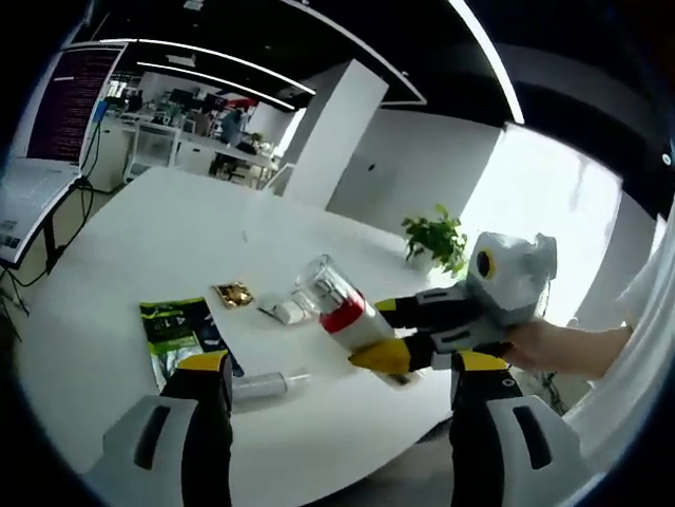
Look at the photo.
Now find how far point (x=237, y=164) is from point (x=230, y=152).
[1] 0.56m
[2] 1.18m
2
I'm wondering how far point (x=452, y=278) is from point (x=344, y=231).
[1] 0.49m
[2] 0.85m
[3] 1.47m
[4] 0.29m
2
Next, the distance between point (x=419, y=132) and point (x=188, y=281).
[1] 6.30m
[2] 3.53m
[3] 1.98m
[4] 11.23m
2
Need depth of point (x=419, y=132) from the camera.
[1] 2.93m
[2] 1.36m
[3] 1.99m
1
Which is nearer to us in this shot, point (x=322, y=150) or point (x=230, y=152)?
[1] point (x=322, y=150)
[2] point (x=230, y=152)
2
